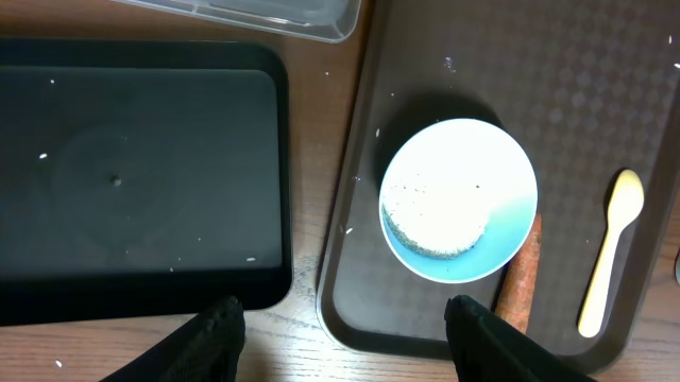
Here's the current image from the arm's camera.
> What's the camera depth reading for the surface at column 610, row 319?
33.0 centimetres, roughly.
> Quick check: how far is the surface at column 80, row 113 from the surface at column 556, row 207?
~40.0 centimetres
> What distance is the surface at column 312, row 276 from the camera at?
29.4 centimetres.
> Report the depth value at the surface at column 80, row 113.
It's roughly 25.3 centimetres from the lens.
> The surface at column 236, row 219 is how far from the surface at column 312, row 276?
Around 8.0 centimetres, point to point.
